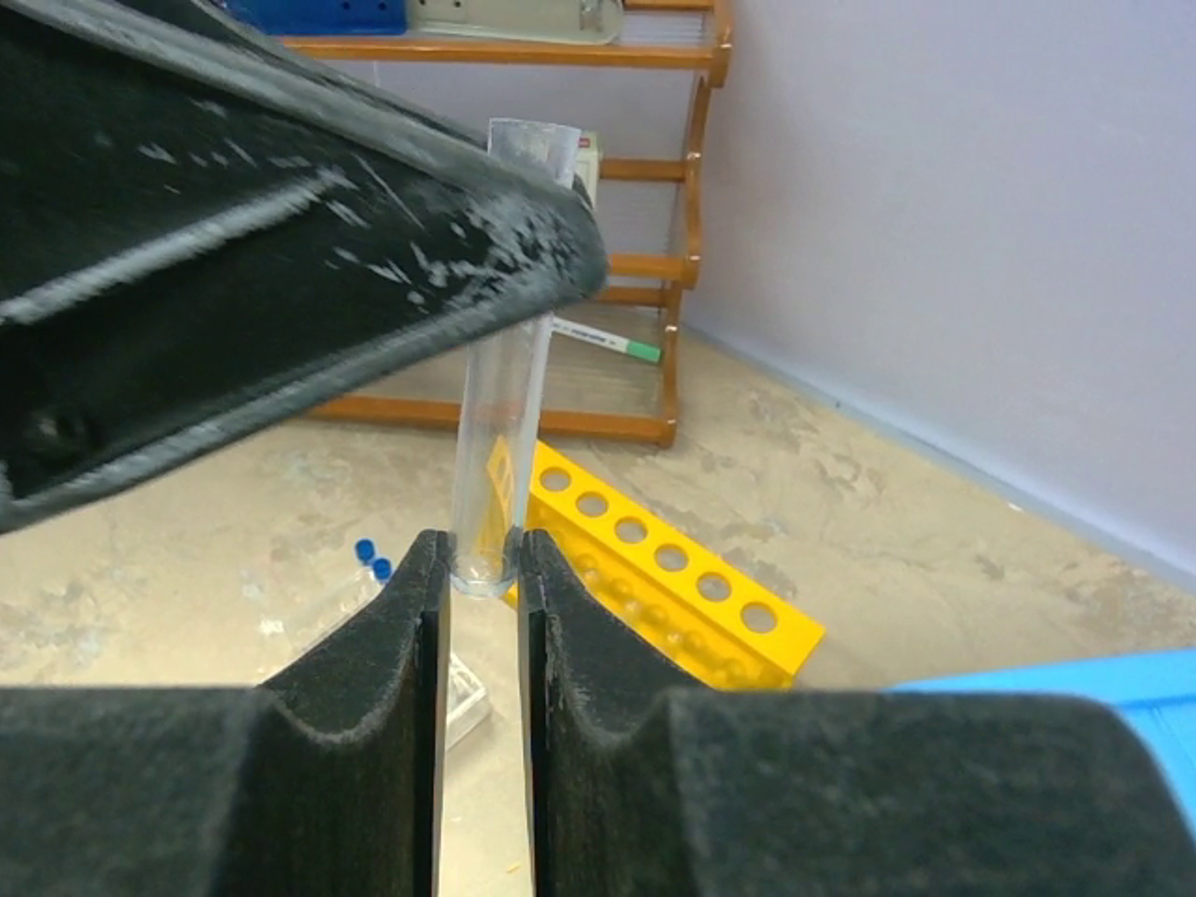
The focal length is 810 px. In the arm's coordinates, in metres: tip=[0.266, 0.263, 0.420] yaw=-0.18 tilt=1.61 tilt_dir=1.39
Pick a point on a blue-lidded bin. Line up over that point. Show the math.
Blue-lidded bin: pixel (1191, 696)
Where the gripper would land: (485, 545)
Offset right in the picture: about 0.293 m
Offset up in the picture: about 0.059 m (measured in the arm's xy plane; from this camera angle, the point appears below the landing spot)
Picture right, in the arm's axes = (cos(yaw), sin(yaw)) = (cos(-0.18), sin(-0.18)) = (0.984, -0.179)
Picture up, in the arm's axes = (-sin(yaw), cos(yaw)) = (0.179, 0.984)
Move = offset right * picture right + offset up * picture up = 0.293 * (0.984, -0.179) + 0.059 * (0.179, 0.984) = (0.299, 0.006) m
Target = tip + move = (0.266, 0.263) + (0.299, 0.006) = (0.565, 0.269) m
Distance to move = sqrt(0.299^2 + 0.006^2) = 0.299 m
Lined up already (within 0.02 m)? 0.299 >= 0.02, so no
